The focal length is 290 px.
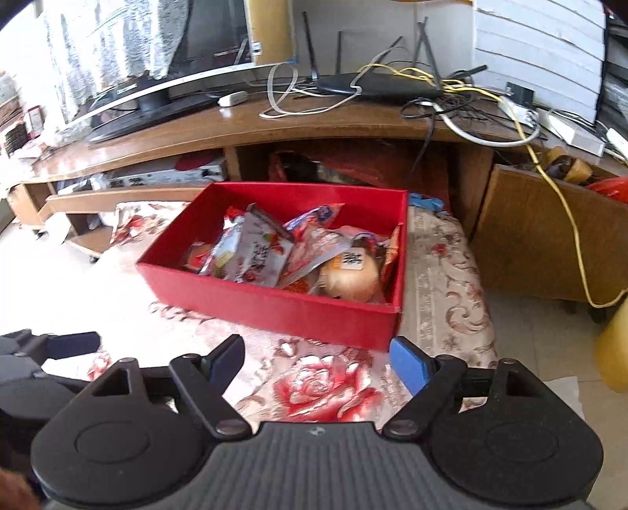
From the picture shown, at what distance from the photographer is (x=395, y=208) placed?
1.174 feet

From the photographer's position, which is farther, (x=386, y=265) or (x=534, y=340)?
(x=534, y=340)

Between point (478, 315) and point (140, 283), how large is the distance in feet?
1.424

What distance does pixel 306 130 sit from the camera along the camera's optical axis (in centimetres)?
36.9

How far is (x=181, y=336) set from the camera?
0.983 feet

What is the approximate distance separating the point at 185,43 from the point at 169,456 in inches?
28.55

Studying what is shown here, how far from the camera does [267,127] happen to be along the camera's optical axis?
0.380 meters

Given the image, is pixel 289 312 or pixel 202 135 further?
pixel 202 135

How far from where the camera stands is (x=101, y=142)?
0.566 metres

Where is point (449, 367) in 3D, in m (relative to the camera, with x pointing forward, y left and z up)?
(0.085, -0.043, -0.031)

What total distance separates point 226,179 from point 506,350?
0.651 meters

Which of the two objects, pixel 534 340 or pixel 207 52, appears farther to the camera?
pixel 534 340

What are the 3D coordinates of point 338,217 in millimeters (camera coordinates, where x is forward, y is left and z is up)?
(388, -30, 74)

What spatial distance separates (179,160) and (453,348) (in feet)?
1.798

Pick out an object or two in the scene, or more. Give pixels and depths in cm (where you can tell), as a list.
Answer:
- yellow cable (572,220)
- black router (376,88): 42.4 cm
- red open box (283,310): 25.5 cm
- round wrapped bun (351,281): 28.6 cm
- flowered cloth (321,388): 25.3 cm
- brown cabinet door (541,232): 35.7 cm

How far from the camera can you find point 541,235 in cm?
36.1

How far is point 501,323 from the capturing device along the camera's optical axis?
55.5cm

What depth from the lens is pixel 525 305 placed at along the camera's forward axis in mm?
576
